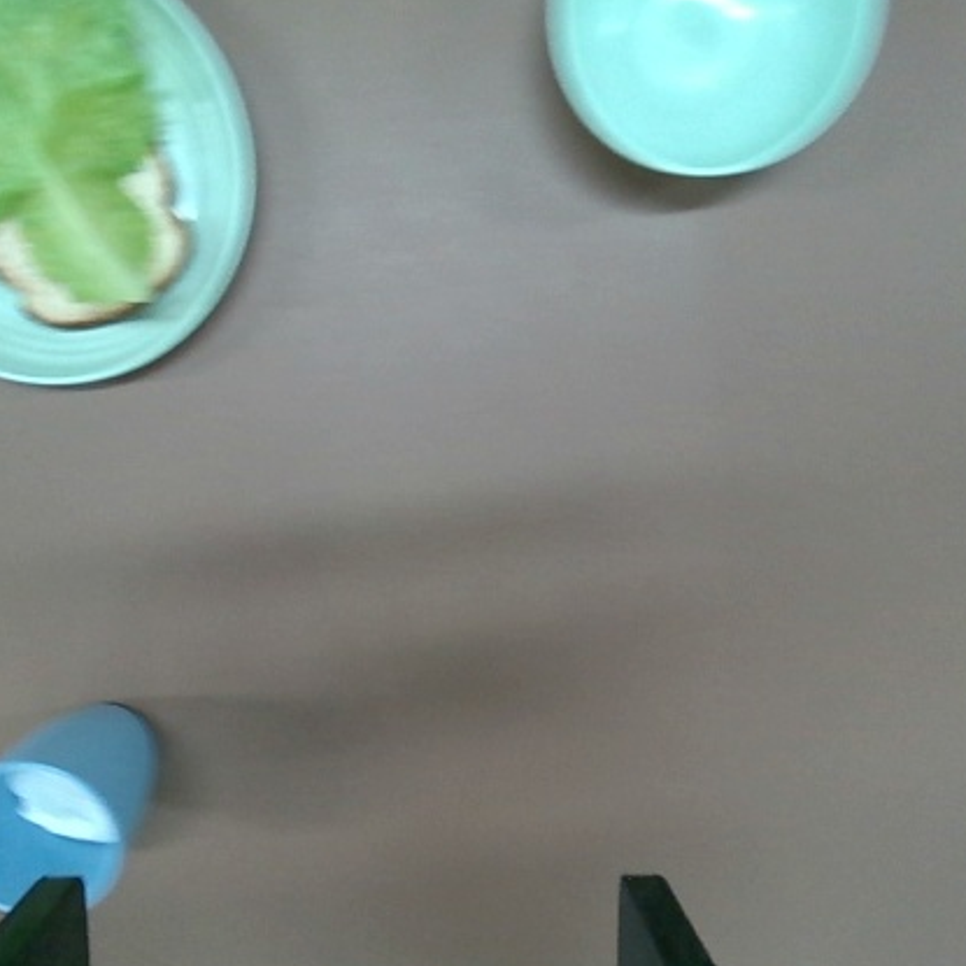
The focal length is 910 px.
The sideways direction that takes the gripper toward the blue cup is left.
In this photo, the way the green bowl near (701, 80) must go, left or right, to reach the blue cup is left.
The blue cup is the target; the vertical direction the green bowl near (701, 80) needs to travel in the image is down.
